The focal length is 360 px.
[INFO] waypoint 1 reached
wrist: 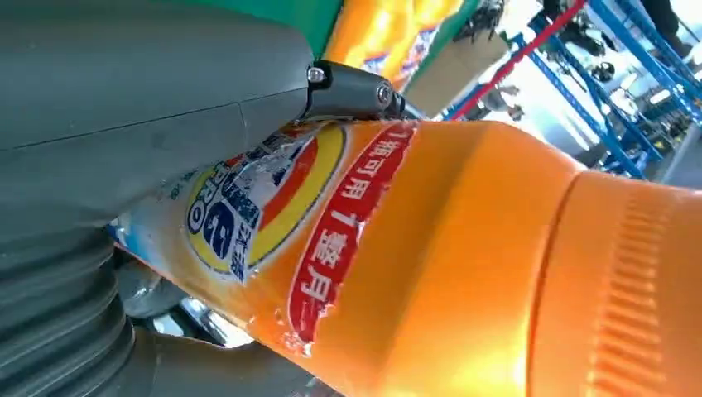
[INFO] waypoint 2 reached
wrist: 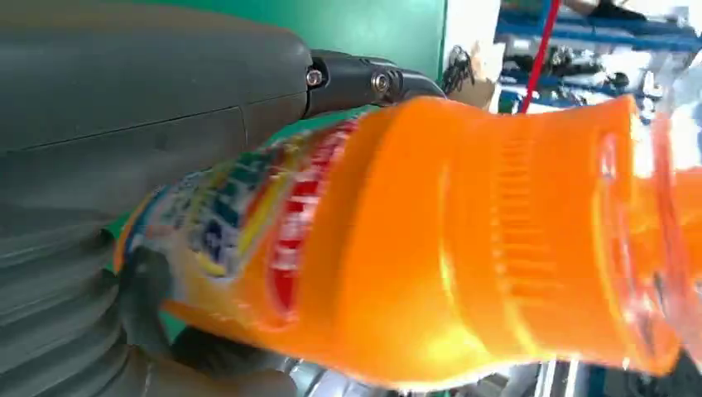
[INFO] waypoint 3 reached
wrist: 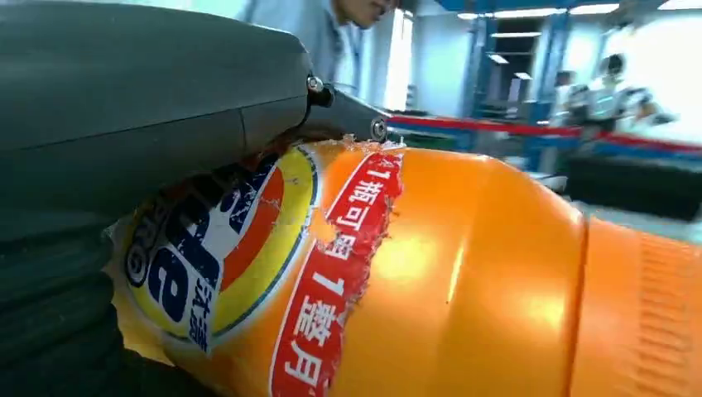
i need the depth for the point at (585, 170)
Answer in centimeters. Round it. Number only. 72
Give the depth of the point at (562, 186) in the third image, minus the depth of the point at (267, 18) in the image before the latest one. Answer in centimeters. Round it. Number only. 40
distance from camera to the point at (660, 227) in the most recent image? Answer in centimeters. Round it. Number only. 61
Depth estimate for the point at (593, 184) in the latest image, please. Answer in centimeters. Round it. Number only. 72
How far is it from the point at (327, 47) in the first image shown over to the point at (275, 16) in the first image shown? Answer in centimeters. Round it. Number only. 9
